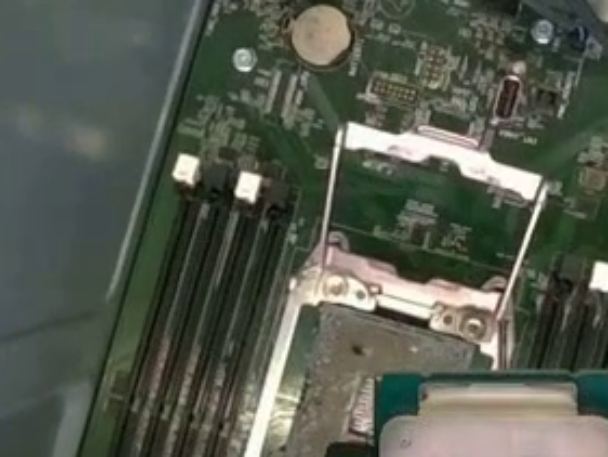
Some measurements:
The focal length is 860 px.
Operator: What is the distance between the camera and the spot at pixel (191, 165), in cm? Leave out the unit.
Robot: 27.7
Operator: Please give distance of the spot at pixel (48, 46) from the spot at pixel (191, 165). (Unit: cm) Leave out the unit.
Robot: 8.2
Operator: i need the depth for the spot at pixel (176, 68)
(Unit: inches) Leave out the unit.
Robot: 11.4
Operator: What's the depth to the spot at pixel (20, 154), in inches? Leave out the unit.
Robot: 8.2
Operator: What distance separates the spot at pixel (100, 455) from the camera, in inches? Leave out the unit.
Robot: 11.9
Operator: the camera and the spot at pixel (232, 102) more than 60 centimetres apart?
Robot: no
